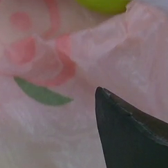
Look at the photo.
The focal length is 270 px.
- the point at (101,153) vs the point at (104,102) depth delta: 7 cm
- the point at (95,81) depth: 21 cm
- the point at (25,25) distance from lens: 22 cm
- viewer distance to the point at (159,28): 20 cm
